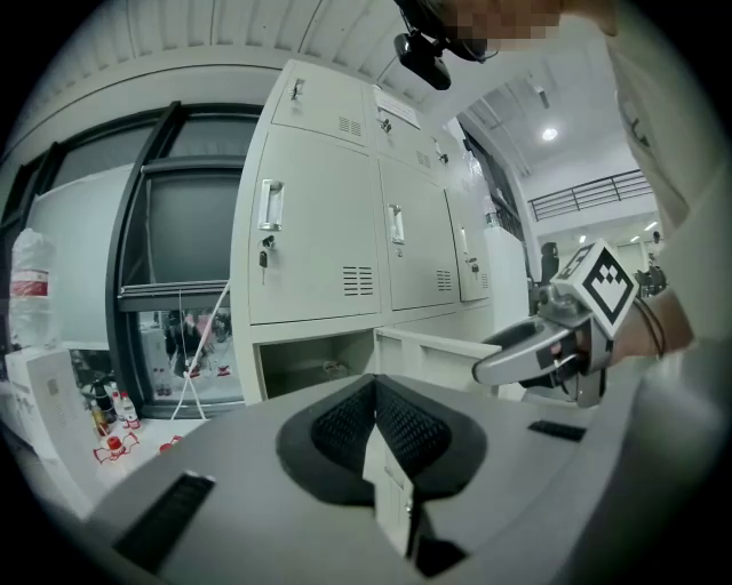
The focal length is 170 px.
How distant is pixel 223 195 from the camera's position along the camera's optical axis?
84.5 cm

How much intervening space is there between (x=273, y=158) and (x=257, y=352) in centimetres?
39.2

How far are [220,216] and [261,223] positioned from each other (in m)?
1.015

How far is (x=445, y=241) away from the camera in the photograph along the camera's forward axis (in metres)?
0.533

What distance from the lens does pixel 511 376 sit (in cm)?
12.4

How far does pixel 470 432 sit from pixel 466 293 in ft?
1.969

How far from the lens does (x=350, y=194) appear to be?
369 mm

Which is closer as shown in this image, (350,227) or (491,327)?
(350,227)

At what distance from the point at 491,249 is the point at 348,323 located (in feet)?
2.591

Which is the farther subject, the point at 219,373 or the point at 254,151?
the point at 219,373

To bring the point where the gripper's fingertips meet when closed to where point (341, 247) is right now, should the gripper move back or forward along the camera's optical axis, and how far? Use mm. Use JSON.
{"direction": "forward", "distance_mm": 240}

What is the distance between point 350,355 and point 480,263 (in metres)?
0.640

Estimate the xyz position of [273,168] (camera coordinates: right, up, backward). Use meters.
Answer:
(-0.194, 0.256, -0.284)

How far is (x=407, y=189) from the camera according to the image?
1.526ft

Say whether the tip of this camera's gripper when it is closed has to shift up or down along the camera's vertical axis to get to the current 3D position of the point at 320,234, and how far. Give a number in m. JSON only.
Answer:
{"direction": "up", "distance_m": 0.170}

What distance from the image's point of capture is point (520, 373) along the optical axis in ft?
0.393

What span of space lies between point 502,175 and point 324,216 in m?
6.438

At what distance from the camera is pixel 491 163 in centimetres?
360.0

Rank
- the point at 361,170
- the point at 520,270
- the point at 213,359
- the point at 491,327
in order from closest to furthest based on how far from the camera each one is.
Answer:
the point at 361,170
the point at 491,327
the point at 520,270
the point at 213,359

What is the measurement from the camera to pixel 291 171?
30.2 cm

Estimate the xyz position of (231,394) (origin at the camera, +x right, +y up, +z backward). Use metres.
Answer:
(-1.077, -0.804, -1.035)

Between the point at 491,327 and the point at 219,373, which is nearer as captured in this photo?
the point at 491,327

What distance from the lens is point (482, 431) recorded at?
1.69 inches

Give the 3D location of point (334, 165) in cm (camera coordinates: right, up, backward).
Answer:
(-8.1, 30.5, -35.3)

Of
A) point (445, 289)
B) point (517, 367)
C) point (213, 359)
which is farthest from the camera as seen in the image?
point (213, 359)

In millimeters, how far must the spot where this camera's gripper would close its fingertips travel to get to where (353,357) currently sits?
462

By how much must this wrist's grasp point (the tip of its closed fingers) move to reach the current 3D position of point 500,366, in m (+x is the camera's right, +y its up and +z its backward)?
(0.113, -0.014, -0.020)
